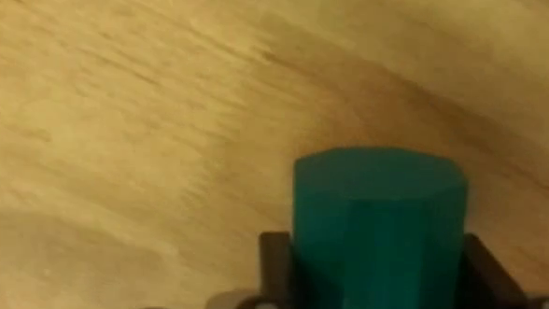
Query: Point column 306, row 199 is it farther from camera than point column 351, row 62?
Result: no
Query: What's the spatial distance between point column 457, row 308 and the green many-sided block at column 380, row 259? [millimeters] A rough figure will do. Use a full sentence.
Result: Between point column 457, row 308 and the green many-sided block at column 380, row 259, the distance is 28 mm.
Query: Under 80 mm from the camera, point column 155, row 61?
Result: no
Query: Calculate the distance from point column 432, row 132 to point column 332, row 125. [millimeters] A rough figure will do. Use a full sentence.
Result: The Euclidean distance from point column 432, row 132 to point column 332, row 125 measures 26 mm.
